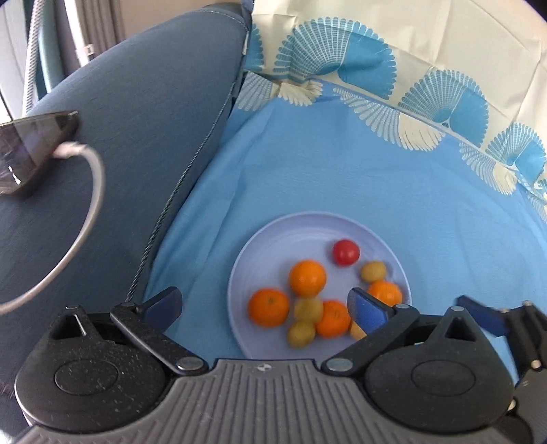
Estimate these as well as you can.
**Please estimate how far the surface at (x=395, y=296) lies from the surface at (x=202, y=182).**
Approximately 251 millimeters.

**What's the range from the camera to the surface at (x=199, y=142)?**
It's about 301 millimeters away.

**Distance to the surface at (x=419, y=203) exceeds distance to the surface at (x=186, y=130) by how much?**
Around 85 millimeters, I think.

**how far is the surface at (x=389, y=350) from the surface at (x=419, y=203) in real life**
Straight line: 349 millimeters.

